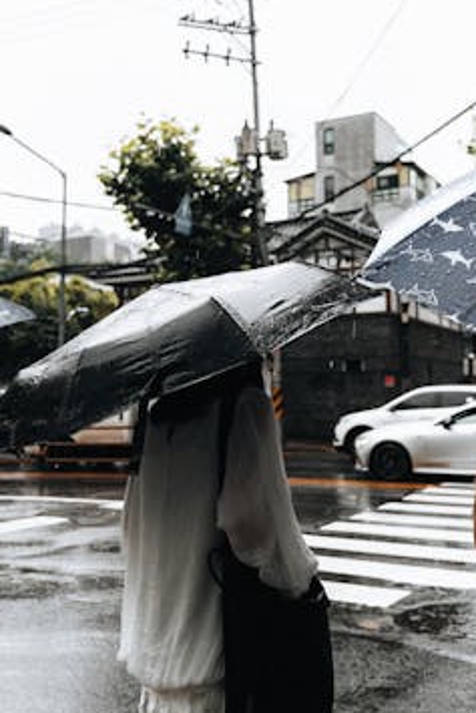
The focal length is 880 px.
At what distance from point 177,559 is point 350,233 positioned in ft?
80.5

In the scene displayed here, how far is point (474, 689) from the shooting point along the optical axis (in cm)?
488

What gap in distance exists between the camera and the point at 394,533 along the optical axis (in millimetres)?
9716

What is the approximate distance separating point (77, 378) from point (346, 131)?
50788 mm

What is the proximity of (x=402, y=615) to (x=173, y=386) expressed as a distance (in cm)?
510

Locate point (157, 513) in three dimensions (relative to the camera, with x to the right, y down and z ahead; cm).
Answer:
(-19, 37, 213)

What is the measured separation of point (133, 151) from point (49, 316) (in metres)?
25.3

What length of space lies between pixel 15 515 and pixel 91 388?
1045 cm

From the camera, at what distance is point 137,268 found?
31.3 metres

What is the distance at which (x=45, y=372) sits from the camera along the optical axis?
81.5 inches

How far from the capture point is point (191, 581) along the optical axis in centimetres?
207

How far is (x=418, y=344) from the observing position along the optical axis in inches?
954

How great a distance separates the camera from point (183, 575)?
6.84 ft

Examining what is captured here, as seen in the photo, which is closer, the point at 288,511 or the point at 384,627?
the point at 288,511

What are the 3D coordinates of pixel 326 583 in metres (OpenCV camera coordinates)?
(0.74, 1.88, 7.30)

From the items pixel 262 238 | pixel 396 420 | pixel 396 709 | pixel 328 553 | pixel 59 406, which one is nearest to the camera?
pixel 59 406

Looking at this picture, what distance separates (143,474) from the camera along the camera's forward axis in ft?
7.10

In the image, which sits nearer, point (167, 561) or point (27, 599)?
point (167, 561)

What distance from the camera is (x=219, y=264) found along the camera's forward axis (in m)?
20.7

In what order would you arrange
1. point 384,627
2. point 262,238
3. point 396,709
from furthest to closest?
point 262,238 → point 384,627 → point 396,709

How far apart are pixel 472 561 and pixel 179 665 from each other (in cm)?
663

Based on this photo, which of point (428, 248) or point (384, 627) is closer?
point (428, 248)

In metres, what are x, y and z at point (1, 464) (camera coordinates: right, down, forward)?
(-5.37, 2.46, 20.62)
